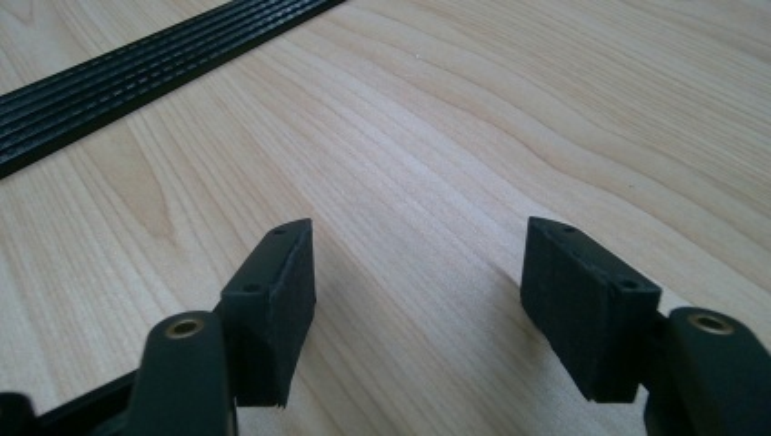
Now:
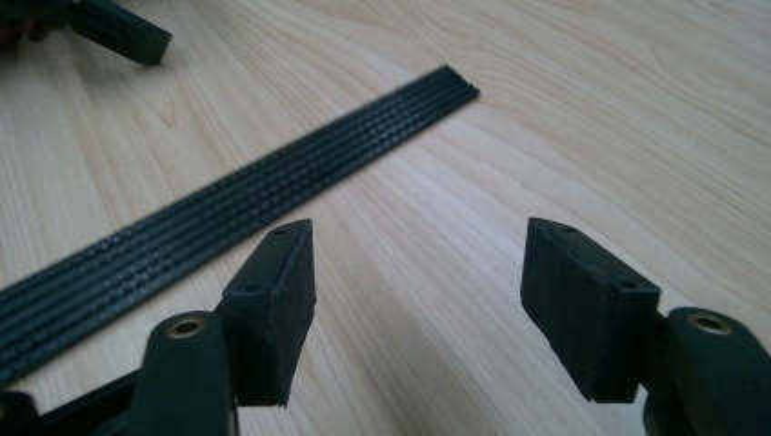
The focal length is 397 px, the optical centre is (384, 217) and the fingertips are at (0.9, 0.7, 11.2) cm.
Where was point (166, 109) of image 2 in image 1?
[23, 8]
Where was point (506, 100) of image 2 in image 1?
out of view
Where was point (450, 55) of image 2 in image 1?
out of view
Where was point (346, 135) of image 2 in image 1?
[228, 20]
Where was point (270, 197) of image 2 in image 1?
[136, 78]
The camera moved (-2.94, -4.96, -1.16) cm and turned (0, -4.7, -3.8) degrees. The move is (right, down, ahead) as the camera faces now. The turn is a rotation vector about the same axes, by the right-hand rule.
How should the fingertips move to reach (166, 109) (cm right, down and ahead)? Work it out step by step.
Same point in image 1: (23, 8)
Lens distortion: small
Corrected for the turn = (23, 8) rotated by (0, 4.7, 3.8) degrees = (92, 1)
Parallax in y = 1 − 109 = -108 px
Pixels from centre = 1 − 217 = -216 px
Depth = (focal length × move down − pixels from centre × move ahead) / parallax = (397 × (-4.96) − (-216) × (-1.16)) / (-108) = (-1969.12 − 250.56) / (-108) = -2219.68 / (-108) = 20.6 cm
Right of the camera = (x − centre x) × depth / focal length = (166 − 384) × 20.6 / 397 = -11.3 cm
Down from the camera = (y − centre y) × depth / focal length = (109 − 217) × 20.6 / 397 = -5.6 cm
Offset = (right, down, depth) − fingertips = (-11.3, -5.6, 20.6) − (0.9, 0.7, 11.2) = (-12.2, -6.3, 9.4) cm
Is that point where the fingertips would close? no
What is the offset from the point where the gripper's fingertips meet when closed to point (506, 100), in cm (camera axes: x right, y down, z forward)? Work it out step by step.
Same point in image 1: out of view, so can't triangulate
Depth by eye ≈ 19.5 cm
Right of the camera = (x − centre x) × depth / focal length = (506 − 384) × 19.5 / 397 = 6.0 cm
Down from the camera = (y − centre y) × depth / focal length = (100 − 217) × 19.5 / 397 = -5.7 cm
Offset = (right, down, depth) − fingertips = (6.0, -5.7, 19.5) − (0.9, 0.7, 11.2) = (5.1, -6.4, 8.3) cm
Is that point where the fingertips would close? no
